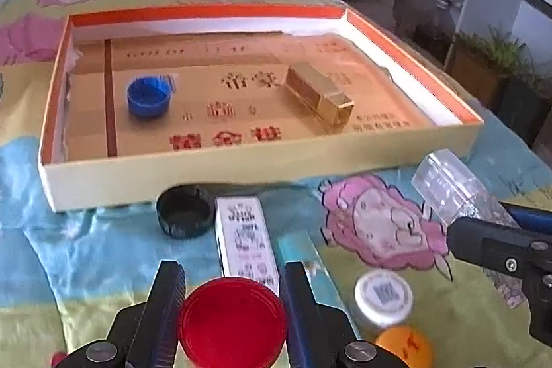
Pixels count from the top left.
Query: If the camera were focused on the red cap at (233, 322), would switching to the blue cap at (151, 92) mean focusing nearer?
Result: no
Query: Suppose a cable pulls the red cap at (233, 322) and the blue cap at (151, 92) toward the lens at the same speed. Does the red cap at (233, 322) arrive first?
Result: yes
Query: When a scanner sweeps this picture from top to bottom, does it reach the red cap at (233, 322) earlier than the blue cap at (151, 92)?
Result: no
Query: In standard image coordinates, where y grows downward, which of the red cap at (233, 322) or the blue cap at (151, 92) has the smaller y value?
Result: the blue cap
